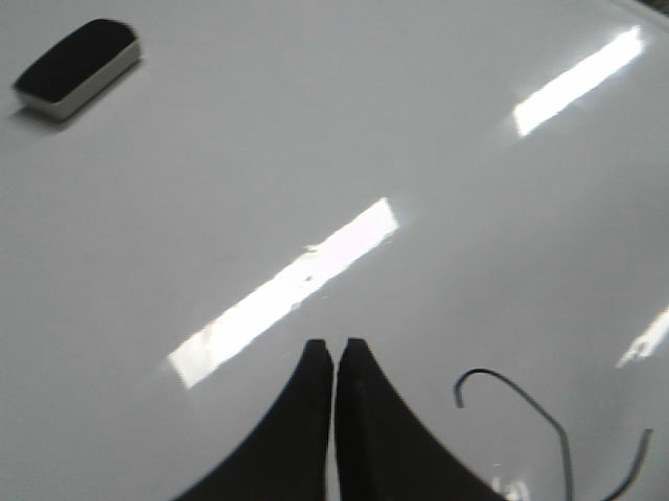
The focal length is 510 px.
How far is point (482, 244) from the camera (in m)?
0.381
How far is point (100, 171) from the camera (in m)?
0.408
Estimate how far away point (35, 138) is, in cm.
42.6
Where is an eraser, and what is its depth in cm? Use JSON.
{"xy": [96, 52], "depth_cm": 46.2}
